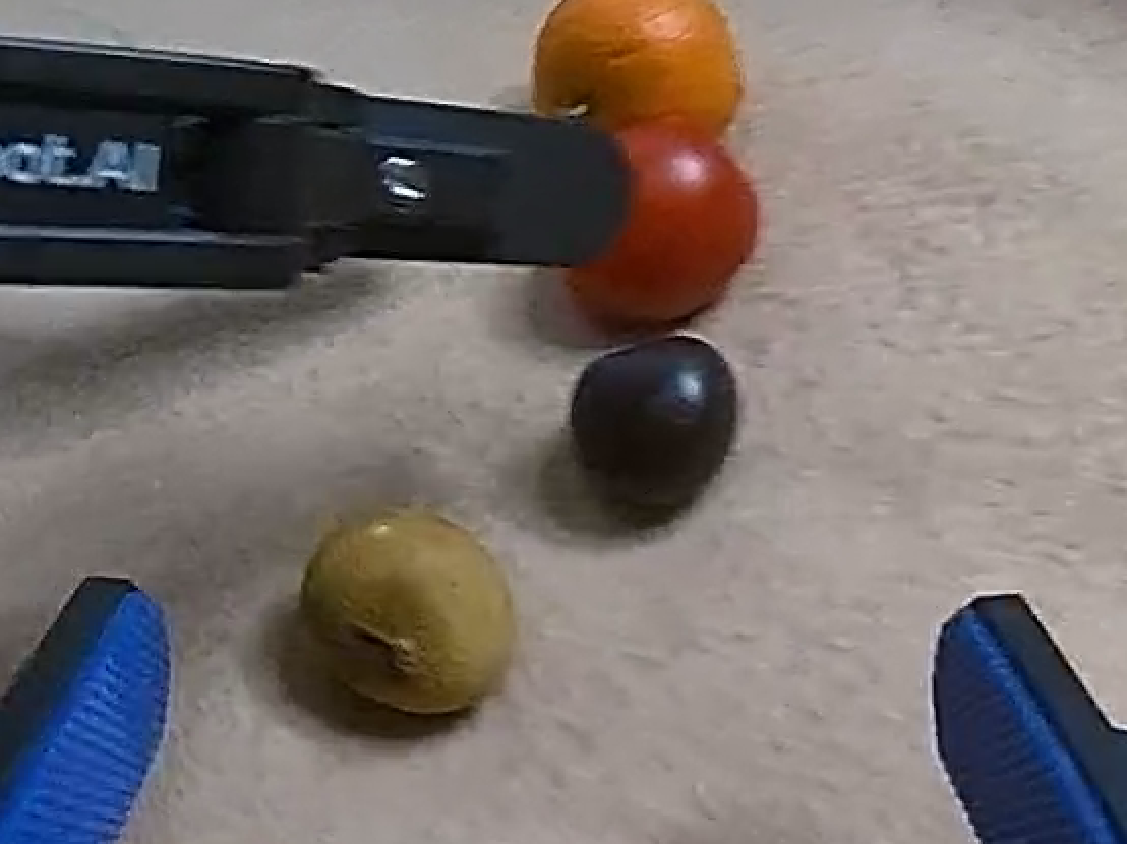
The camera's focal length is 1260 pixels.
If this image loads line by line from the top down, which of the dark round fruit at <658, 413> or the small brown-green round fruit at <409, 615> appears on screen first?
the dark round fruit
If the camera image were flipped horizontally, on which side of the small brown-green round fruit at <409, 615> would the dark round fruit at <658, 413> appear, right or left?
left
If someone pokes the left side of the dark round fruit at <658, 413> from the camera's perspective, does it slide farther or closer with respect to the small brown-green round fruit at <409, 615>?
farther
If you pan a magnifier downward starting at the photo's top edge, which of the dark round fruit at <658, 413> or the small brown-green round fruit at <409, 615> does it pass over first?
the dark round fruit
